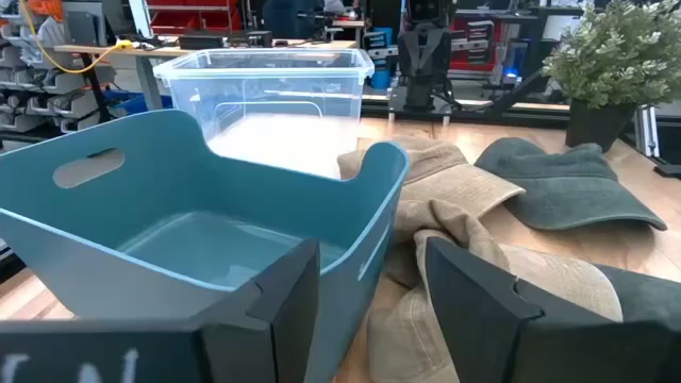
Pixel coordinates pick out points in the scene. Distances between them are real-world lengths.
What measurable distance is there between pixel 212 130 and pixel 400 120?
0.39 m

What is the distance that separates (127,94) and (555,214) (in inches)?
150.23

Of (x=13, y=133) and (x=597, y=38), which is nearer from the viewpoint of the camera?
(x=597, y=38)

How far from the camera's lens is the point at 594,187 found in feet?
1.20

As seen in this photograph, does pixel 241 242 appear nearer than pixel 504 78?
Yes

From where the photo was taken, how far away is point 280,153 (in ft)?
1.47

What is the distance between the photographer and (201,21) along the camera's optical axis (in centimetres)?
392.7

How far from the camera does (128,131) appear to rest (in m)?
0.32

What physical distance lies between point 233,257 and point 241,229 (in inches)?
1.83

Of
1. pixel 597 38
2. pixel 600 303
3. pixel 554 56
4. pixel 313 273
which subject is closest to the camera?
pixel 313 273

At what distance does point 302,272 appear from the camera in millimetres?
80

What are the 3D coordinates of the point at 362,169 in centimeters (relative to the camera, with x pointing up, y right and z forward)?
(2.1, 1.6, 28.4)

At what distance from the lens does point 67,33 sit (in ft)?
7.70

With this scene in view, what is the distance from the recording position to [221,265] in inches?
12.37

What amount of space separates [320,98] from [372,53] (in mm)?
172

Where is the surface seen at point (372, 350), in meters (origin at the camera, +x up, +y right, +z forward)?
(-0.106, 0.020, 0.234)

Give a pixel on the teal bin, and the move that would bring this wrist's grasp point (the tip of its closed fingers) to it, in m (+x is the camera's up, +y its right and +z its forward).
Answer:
(160, 222), offset (-0.010, -0.203, 0.252)

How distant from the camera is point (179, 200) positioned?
36.9 centimetres
